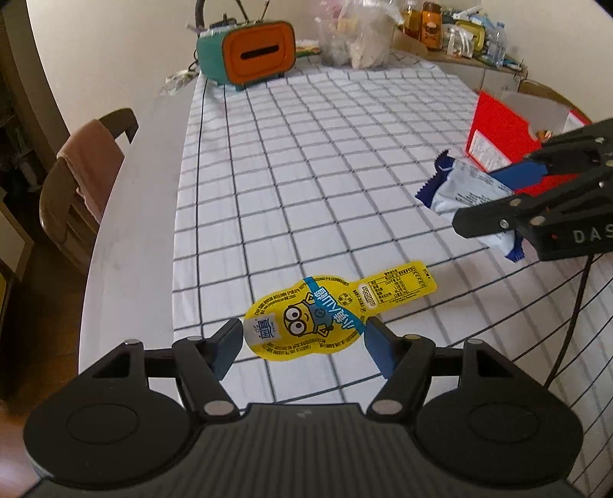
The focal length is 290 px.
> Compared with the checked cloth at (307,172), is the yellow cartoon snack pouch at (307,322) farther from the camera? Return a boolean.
false
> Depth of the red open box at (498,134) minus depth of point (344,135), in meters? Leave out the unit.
-0.112
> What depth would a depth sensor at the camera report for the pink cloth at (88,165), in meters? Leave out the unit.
0.481
